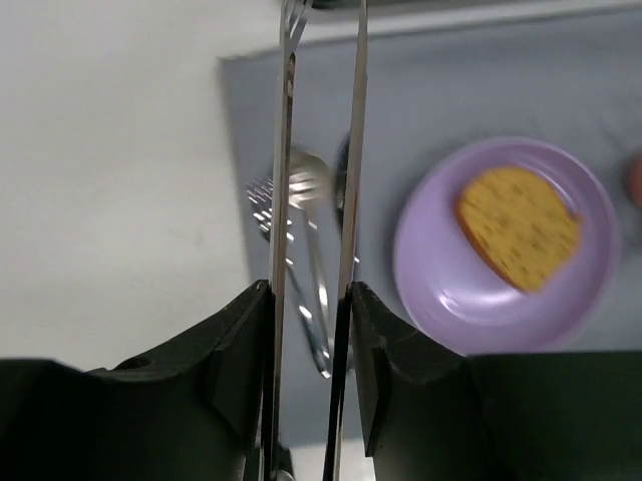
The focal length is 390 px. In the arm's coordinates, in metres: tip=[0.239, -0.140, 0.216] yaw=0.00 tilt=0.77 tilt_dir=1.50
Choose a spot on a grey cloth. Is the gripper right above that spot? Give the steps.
Grey cloth: at (558, 80)
Spot straight below the gripper: (303, 235)
Error right in the picture ≈ 0.224 m
Error up in the picture ≈ 0.134 m
Picture right, in the arm's axes = (cos(yaw), sin(yaw)) = (cos(0.00), sin(0.00)) = (1.000, 0.000)
Picture up, in the arm's axes = (-sin(yaw), cos(yaw)) = (0.000, 1.000)
Move = error right * picture right + error up * picture up = 0.224 * (1.000, 0.000) + 0.134 * (0.000, 1.000) = (0.224, 0.134) m
Target = tip + move = (0.239, -0.140) + (0.224, 0.134) = (0.463, -0.006) m
Distance to move = sqrt(0.224^2 + 0.134^2) = 0.261 m
Lined up (within 0.02 m)? 0.261 >= 0.02, so no
